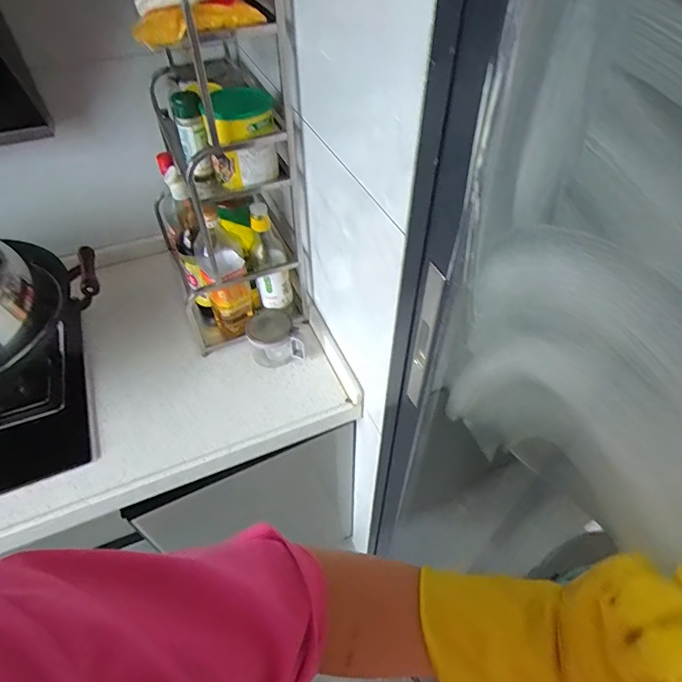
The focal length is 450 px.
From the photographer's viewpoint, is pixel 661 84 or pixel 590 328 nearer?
pixel 661 84

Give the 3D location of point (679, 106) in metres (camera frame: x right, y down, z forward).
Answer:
(0.147, -0.101, 0.196)

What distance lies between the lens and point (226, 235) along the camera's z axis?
2.534 ft

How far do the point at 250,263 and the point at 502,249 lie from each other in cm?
56.8

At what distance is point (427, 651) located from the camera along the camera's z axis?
1.061ft

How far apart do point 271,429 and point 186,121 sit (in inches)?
18.91

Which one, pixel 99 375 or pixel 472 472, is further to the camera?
pixel 472 472

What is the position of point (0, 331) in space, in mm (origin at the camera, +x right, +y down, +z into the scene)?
(-531, -14, 709)

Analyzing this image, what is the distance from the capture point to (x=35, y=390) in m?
0.833

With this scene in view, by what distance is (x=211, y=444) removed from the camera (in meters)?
0.742

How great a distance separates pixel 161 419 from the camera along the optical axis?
77.9cm

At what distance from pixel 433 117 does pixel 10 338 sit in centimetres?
72.6

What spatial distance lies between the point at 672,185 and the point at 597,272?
61 mm

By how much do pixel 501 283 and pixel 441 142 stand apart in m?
0.120

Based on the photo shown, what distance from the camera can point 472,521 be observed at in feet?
3.825

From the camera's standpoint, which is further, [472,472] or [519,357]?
[472,472]

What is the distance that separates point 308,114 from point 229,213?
197mm

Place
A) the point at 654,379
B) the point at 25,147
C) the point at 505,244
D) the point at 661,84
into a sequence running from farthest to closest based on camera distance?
the point at 25,147
the point at 505,244
the point at 654,379
the point at 661,84

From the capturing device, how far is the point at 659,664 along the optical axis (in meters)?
0.232

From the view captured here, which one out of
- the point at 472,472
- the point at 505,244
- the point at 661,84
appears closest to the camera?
the point at 661,84

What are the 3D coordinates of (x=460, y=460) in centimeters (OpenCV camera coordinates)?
(30.6, 30.6, 115.9)

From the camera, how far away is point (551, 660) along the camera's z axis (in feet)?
0.975

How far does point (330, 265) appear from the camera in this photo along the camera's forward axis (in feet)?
2.640
